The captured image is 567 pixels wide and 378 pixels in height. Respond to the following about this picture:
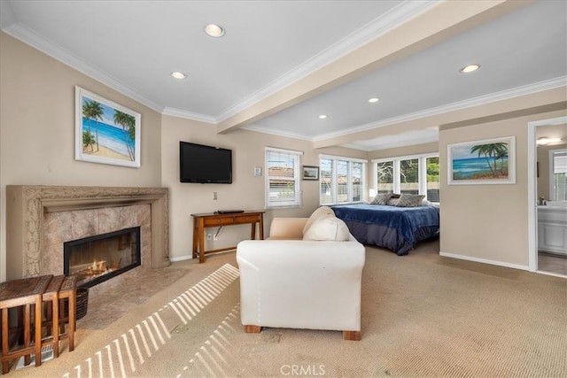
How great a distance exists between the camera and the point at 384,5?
1619 mm

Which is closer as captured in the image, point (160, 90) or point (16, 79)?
point (16, 79)

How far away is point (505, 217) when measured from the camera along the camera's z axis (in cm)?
339

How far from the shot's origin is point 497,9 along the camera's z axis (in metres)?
1.37

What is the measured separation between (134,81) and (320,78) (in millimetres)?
2156

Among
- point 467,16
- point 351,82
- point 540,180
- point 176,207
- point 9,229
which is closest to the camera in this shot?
point 467,16

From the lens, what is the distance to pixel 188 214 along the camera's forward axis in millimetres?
3855

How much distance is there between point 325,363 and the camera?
5.01 ft

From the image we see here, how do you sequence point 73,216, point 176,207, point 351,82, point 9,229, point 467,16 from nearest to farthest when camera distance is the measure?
point 467,16, point 9,229, point 73,216, point 351,82, point 176,207

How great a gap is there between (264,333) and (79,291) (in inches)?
66.9

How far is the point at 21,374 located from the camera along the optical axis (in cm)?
147

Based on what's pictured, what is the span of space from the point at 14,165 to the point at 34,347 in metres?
1.32

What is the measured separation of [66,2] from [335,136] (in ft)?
14.5

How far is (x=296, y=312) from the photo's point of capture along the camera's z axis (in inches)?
70.1

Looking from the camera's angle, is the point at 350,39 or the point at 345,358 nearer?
the point at 345,358

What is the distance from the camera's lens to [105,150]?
268cm

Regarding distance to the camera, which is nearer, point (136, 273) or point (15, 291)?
point (15, 291)

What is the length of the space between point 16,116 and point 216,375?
2.40 m

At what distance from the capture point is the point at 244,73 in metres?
2.56

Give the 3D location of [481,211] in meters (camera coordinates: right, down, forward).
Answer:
(2.99, 0.33, 3.60)

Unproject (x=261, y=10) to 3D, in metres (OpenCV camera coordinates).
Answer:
(-0.15, -1.24, 1.65)

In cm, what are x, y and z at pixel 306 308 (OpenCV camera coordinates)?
(17, 88, 176)

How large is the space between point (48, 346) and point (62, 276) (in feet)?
1.56
